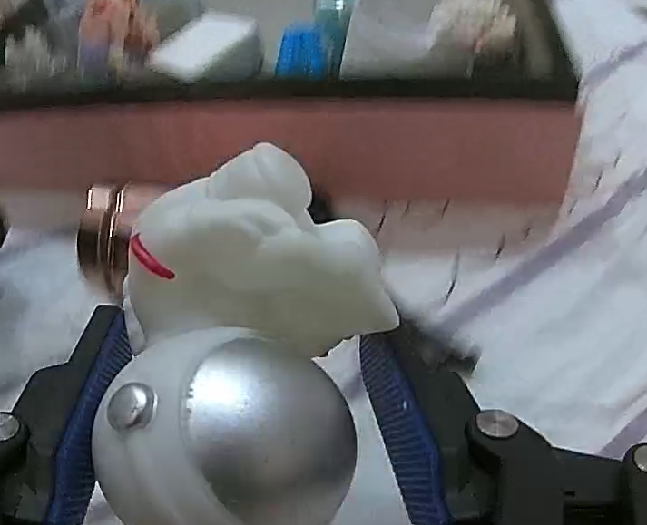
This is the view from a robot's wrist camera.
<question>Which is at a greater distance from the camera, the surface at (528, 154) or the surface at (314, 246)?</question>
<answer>The surface at (528, 154)</answer>
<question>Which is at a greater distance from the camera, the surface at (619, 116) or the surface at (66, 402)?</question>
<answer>The surface at (619, 116)</answer>
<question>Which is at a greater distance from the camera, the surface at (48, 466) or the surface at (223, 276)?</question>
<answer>The surface at (223, 276)</answer>
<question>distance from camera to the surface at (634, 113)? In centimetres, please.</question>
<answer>23.1cm</answer>
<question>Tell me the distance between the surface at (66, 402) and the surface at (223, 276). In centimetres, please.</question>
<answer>3.3cm</answer>
